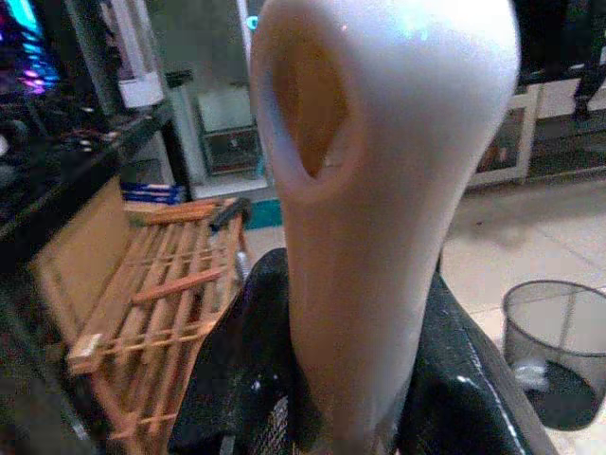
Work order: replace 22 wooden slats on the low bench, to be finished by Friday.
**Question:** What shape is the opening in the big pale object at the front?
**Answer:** A pointed oval, like a teardrop

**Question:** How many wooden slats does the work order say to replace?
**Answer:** The work order says to replace 22 slats.

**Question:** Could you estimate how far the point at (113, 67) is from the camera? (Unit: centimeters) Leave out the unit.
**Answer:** 104.5

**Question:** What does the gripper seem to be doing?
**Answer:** Holding up a pale, smooth object

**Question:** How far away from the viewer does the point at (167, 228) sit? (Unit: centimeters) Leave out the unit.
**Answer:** 100.6

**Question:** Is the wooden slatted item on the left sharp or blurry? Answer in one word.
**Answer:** Blurry

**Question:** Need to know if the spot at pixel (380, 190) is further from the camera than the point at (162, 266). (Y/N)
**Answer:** N

